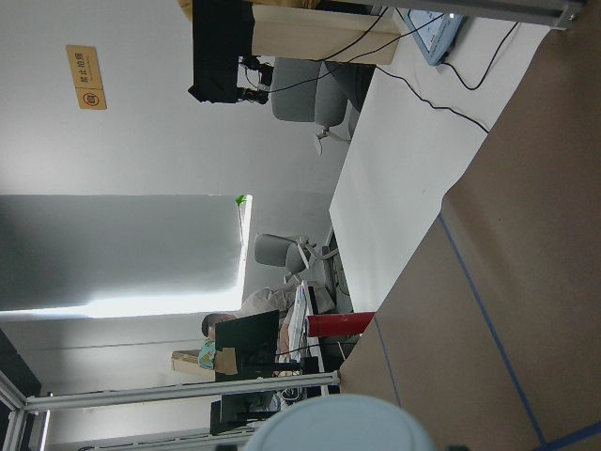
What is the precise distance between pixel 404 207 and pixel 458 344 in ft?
1.582

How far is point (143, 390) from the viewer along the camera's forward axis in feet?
4.146

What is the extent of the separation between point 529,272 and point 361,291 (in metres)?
0.903

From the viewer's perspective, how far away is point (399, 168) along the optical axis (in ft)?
3.886

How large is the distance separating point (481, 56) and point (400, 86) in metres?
0.349

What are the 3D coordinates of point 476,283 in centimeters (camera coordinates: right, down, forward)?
(27.9, 9.4, 69.2)

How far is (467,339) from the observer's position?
720 mm

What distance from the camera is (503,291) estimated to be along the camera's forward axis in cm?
63.1

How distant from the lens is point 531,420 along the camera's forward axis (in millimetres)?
582

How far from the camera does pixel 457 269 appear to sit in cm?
74.4

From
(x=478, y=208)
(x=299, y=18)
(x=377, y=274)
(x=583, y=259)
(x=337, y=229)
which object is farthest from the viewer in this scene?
(x=337, y=229)

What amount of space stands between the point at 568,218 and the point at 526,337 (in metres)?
0.176

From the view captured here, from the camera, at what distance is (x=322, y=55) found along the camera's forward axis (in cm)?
118.5

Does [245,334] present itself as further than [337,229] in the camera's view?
Yes

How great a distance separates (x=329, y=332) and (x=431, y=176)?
1.833 feet

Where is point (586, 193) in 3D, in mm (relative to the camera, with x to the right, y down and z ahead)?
(324, -35, 493)

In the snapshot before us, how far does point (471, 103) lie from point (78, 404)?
4.258 ft

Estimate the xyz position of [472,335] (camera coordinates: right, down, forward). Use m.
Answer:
(0.278, 0.182, 0.706)

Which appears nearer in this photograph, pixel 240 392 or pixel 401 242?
pixel 401 242

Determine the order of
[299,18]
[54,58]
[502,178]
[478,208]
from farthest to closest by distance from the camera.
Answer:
[54,58] → [299,18] → [478,208] → [502,178]

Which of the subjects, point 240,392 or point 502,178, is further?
point 240,392

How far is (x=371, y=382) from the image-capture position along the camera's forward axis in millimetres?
1128

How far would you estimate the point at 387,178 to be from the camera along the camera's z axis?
1.260 metres
